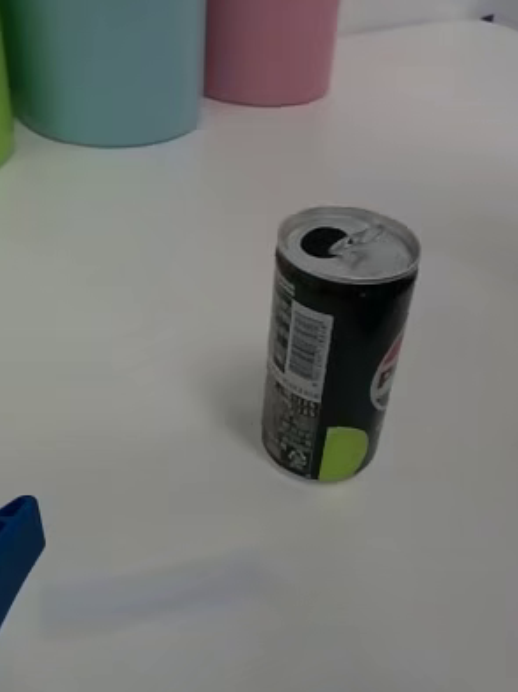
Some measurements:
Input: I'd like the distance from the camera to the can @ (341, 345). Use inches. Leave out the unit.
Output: 9.6
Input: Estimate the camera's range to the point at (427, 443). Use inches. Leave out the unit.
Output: 12.2
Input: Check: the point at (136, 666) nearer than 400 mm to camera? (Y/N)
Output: Y.
